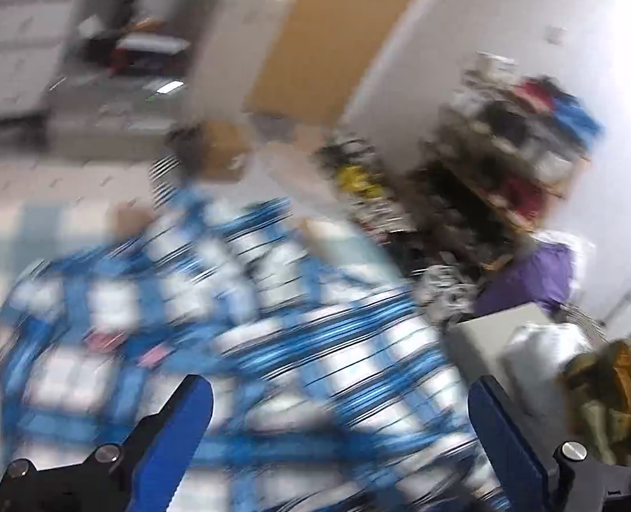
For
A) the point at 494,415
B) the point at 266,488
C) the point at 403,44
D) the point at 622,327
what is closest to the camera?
the point at 494,415

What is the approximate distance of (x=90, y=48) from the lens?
837 millimetres

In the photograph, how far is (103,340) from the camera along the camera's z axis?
0.24 m

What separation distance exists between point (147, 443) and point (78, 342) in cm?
21.9

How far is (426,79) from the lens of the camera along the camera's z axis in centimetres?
172.7

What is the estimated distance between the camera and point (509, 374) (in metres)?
0.40

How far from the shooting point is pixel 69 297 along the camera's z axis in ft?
0.83

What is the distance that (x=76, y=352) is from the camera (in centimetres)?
22.5

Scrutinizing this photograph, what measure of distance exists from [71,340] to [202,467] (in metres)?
0.14

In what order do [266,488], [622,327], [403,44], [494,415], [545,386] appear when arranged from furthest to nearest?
[403,44] > [622,327] > [545,386] > [266,488] > [494,415]

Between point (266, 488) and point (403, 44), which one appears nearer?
point (266, 488)

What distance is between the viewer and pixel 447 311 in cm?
117.5

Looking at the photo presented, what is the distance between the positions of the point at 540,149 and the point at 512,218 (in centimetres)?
28.7

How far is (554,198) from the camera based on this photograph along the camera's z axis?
3.688ft

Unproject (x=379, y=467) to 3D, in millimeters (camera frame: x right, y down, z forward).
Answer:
(51, 173, 253)

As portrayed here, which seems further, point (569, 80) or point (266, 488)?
point (569, 80)

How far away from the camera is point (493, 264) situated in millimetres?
1275

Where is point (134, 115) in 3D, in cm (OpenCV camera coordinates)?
(-58.9, -46.3, 98.9)

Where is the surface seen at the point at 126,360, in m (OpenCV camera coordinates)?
(-0.150, 0.079, 0.243)

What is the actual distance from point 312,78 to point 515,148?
1243 mm

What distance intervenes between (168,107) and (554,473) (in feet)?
4.07

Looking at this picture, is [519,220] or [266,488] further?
[519,220]

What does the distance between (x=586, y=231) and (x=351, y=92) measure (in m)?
1.58
